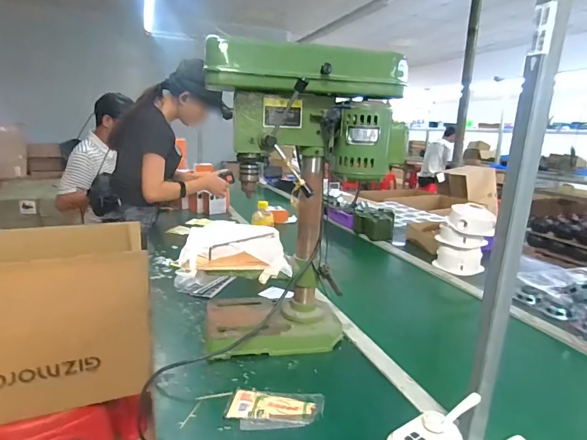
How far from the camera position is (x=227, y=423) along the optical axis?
0.581 m

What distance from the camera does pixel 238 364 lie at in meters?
0.729

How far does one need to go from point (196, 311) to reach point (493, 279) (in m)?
0.663

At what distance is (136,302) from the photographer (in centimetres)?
156.3

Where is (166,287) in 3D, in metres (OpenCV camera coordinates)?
(-0.356, 0.190, 1.087)

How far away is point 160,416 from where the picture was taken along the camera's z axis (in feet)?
1.916

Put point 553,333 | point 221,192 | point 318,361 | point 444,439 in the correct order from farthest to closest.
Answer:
point 221,192 > point 553,333 > point 318,361 > point 444,439

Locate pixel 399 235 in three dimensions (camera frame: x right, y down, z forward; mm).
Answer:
(487, 72, 1794)

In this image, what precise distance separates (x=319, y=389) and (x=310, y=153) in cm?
43.1

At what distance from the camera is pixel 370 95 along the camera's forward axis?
74.6cm

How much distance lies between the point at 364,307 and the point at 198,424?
1355 millimetres

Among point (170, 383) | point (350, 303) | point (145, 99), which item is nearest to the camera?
point (170, 383)

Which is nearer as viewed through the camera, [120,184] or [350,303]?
[120,184]

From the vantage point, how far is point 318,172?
2.563 ft

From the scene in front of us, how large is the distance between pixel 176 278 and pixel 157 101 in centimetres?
84.4

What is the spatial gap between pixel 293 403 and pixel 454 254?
2.691 ft

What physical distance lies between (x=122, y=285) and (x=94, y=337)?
21.6 cm

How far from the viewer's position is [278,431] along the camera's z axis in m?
0.567

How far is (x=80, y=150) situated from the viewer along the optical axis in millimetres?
1990

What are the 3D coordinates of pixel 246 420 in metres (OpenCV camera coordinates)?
(-0.071, 0.302, 0.587)

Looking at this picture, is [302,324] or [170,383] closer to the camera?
[170,383]

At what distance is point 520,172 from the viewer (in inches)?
17.75
